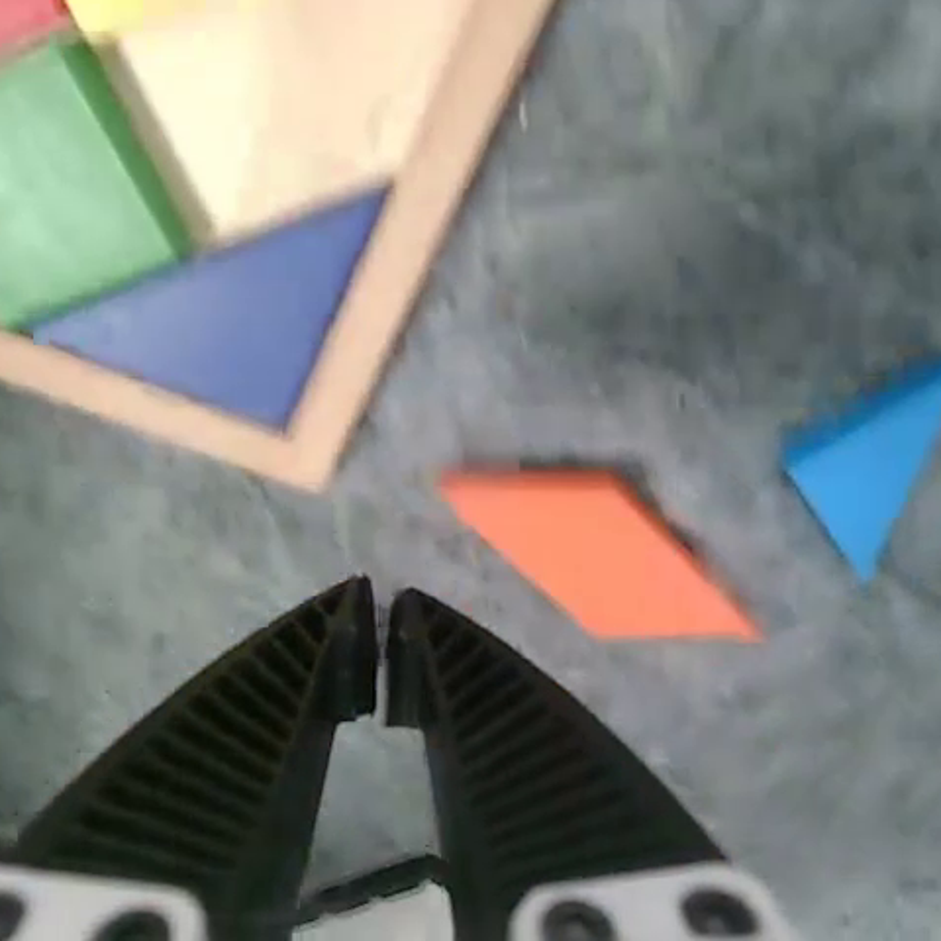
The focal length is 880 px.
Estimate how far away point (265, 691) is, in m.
0.103
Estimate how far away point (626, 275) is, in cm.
15.6
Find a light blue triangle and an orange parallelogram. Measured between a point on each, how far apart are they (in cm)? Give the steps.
Light blue triangle: pixel (873, 461), depth: about 16.3 cm
Orange parallelogram: pixel (598, 551), depth: about 17.3 cm
Difference across the image: about 5.2 cm
Depth difference = 17.3 - 16.3 = 1.0 cm
Distance = sqrt(difference across the image^2 + depth difference^2) = sqrt(5.2^2 + 1.0^2) = 5.3 cm
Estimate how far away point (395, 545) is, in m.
0.185
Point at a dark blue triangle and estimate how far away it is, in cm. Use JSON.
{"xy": [240, 322], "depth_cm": 15.2}
